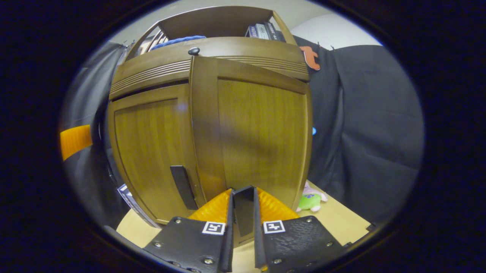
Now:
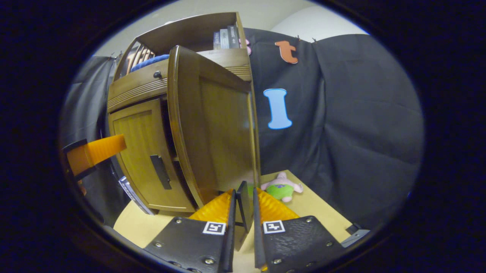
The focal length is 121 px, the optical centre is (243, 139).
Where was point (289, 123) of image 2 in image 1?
[314, 130]
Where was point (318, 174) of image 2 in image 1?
[332, 182]
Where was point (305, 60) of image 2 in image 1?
[326, 67]
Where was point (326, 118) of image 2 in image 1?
[343, 126]
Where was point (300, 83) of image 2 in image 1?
[322, 90]
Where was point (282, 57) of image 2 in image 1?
[306, 62]
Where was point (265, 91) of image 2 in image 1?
hidden
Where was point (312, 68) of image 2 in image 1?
[332, 76]
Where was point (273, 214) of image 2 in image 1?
on the gripper
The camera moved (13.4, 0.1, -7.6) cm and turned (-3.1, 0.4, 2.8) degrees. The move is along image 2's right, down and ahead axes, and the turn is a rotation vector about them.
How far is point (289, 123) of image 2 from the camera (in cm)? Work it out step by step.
Same point in image 1: (314, 130)
Lens distortion: too large to triangulate
Depth ~ 80.8 cm
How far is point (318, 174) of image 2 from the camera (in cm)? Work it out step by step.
Same point in image 1: (332, 182)
Lens distortion: too large to triangulate
Depth ~ 98.1 cm
